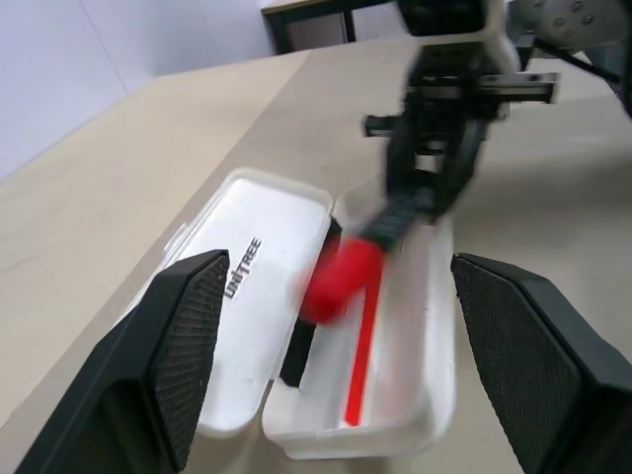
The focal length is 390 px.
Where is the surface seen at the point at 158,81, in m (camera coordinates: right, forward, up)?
(-0.354, 0.883, 0.363)

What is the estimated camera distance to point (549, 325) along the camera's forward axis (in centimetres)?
6.5

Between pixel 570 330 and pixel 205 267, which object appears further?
pixel 205 267

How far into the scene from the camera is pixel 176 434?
6.7 centimetres

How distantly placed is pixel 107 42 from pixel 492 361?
925mm

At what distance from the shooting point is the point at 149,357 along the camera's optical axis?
0.198 ft

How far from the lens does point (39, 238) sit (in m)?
0.421

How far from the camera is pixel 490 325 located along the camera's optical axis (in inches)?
3.25

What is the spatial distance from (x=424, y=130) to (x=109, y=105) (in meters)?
0.768

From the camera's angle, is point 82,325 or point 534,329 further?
point 82,325

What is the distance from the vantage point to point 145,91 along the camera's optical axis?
850mm

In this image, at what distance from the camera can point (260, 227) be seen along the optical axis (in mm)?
228

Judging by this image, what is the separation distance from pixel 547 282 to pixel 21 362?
33.7 centimetres

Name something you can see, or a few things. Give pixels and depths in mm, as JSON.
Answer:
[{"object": "thin red stick", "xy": [361, 349], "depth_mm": 207}]

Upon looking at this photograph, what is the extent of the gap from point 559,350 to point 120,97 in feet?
3.021

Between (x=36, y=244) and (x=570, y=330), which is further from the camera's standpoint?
(x=36, y=244)

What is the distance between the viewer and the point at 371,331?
21.5 cm

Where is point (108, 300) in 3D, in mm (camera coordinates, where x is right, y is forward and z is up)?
(-164, 308, -49)
